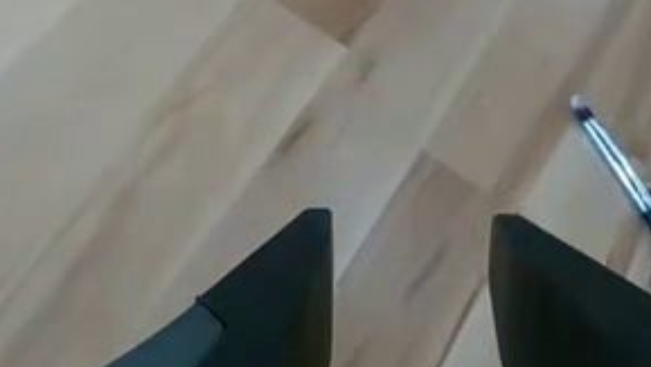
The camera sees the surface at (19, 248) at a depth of 23.5 cm.
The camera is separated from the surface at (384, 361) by 24.2 cm.
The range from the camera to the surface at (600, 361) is 7.2 cm.
